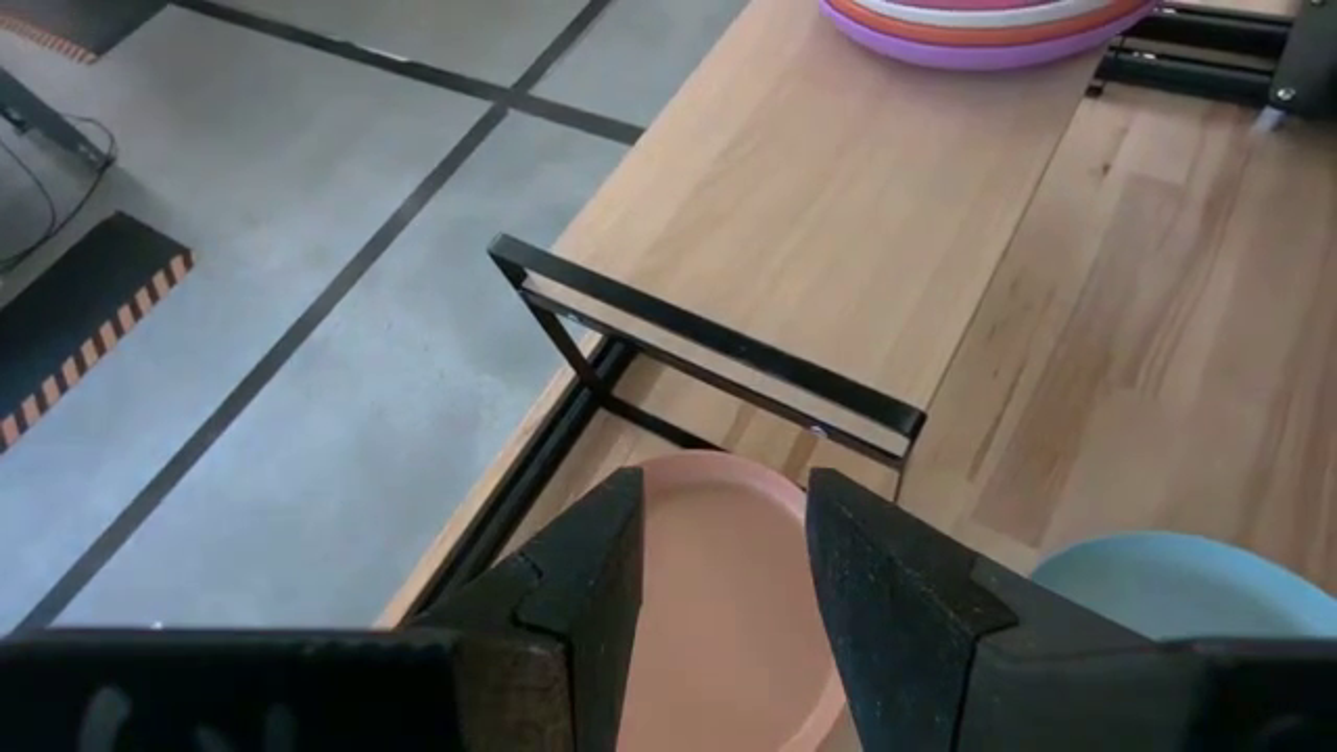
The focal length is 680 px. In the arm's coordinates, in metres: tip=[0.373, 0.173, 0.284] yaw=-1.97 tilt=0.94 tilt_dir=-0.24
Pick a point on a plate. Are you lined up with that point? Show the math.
Plate: pixel (736, 679)
Going straight down, the gripper lands at: (813, 715)
Offset right in the image ≈ -0.038 m
Offset up in the image ≈ 0.019 m
Image right, in the arm's axes = (cos(yaw), sin(yaw)) = (cos(-1.97), sin(-1.97)) = (-0.389, -0.921)
Image up, in the arm's axes = (-sin(yaw), cos(yaw)) = (0.921, -0.389)
Move = offset right · image right + offset up · image up = -0.038 · (-0.389, -0.921) + 0.019 · (0.921, -0.389) = (0.032, 0.028) m
Target = tip + move = (0.373, 0.173) + (0.032, 0.028) = (0.405, 0.201) m
Length of the move = √(0.032² + 0.028²) = 0.043 m
Lined up (within 0.02 m)? 0.043 ≥ 0.02, so no
